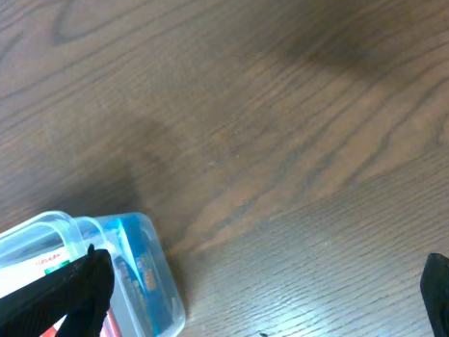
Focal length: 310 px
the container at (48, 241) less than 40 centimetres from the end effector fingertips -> yep
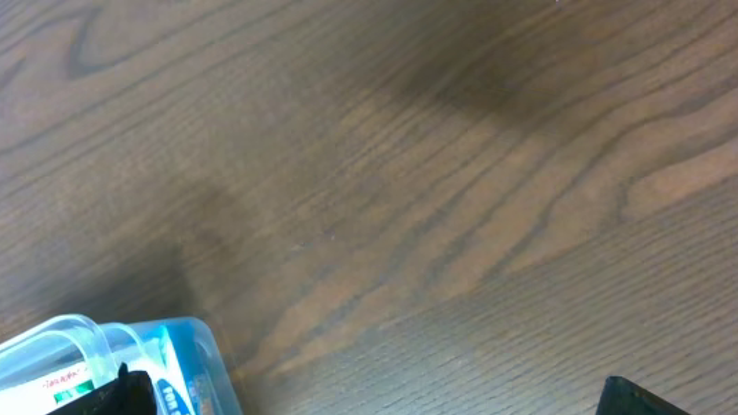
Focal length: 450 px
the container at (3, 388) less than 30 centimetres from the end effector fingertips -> yep
